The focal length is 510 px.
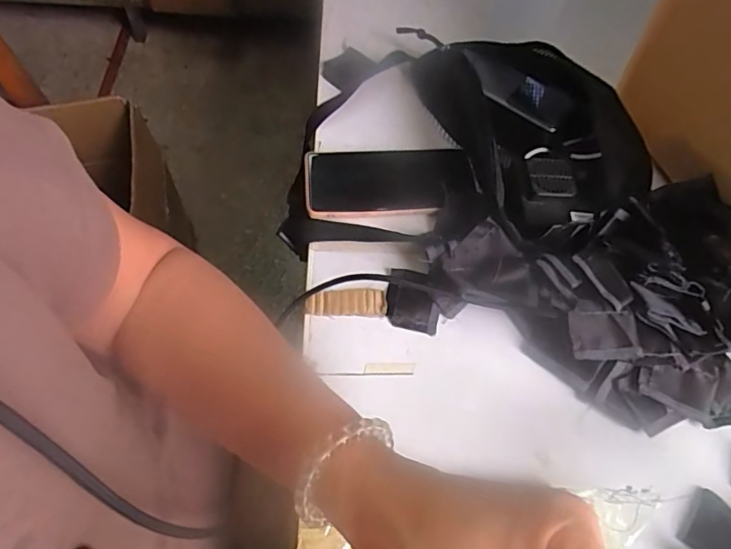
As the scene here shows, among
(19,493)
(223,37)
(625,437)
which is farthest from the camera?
(223,37)

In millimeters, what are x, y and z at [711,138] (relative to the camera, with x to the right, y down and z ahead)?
(336, -133, 504)

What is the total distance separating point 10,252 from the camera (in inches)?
8.45

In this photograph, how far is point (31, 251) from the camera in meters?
0.23

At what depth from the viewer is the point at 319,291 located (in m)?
0.43

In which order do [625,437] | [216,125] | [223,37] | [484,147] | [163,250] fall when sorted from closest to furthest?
1. [163,250]
2. [625,437]
3. [484,147]
4. [216,125]
5. [223,37]

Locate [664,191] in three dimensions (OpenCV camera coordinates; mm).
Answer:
(273, -77, 472)

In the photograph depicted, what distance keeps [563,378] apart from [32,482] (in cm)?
36.2

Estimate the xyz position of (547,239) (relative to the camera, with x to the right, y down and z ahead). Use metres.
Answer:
(0.159, -0.032, 0.449)

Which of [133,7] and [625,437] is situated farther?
[133,7]

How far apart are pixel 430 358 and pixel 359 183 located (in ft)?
0.60

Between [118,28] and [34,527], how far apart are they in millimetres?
1953

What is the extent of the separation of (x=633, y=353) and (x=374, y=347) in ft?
0.65

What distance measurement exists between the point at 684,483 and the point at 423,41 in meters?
0.49

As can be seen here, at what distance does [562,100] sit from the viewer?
0.52 metres

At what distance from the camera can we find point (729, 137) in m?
0.49

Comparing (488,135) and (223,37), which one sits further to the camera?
(223,37)

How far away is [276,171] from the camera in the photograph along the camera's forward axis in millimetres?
1471

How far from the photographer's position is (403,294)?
1.437 ft

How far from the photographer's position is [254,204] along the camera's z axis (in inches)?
56.92

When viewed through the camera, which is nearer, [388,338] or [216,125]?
[388,338]

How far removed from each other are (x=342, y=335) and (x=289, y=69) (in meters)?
1.50

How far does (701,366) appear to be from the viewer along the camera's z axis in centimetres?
40.5
